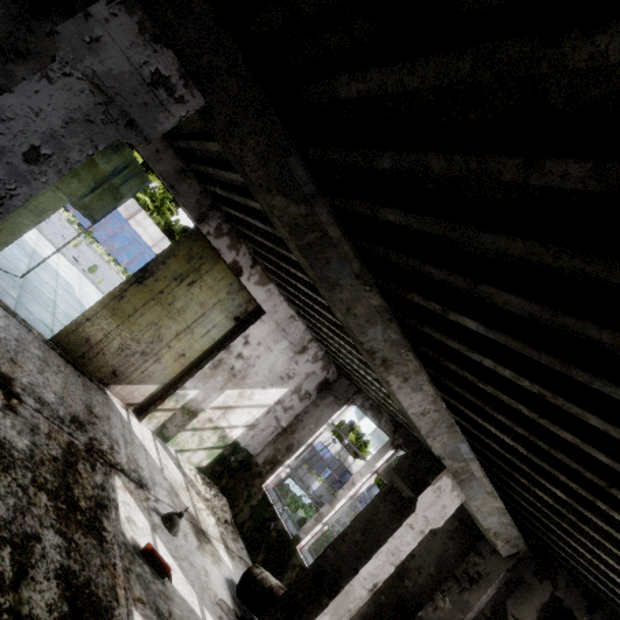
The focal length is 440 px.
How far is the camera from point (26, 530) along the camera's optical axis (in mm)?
4952

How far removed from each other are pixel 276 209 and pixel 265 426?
9573 millimetres

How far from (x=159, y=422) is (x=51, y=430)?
13.2 feet

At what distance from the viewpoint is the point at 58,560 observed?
506 centimetres

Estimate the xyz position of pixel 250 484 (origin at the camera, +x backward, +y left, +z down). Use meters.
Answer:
(-11.87, 1.55, 4.46)

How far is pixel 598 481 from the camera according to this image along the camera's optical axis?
3.86 metres

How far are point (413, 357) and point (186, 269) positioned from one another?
669 cm

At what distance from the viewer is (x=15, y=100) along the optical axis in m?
2.50

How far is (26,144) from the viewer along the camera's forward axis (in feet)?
8.54

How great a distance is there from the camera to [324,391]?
1282cm

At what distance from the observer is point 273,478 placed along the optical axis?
11769 mm

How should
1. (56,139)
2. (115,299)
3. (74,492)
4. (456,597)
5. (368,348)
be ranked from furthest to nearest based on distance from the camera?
(115,299) > (456,597) > (74,492) > (368,348) > (56,139)

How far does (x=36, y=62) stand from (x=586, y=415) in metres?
9.29

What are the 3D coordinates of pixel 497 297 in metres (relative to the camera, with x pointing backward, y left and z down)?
(-2.96, -1.26, -0.10)

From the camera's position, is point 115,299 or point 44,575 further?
point 115,299

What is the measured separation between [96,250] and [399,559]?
2423 cm

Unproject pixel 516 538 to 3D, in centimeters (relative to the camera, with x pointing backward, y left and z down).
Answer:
(-745, -331, 361)

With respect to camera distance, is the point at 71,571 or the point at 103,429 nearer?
the point at 71,571

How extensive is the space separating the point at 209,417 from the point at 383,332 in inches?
310

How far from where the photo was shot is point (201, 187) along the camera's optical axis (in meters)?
9.24

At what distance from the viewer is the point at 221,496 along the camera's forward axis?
11.0 metres

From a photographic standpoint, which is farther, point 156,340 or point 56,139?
point 156,340

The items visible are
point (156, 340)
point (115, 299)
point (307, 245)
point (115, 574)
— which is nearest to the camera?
point (307, 245)
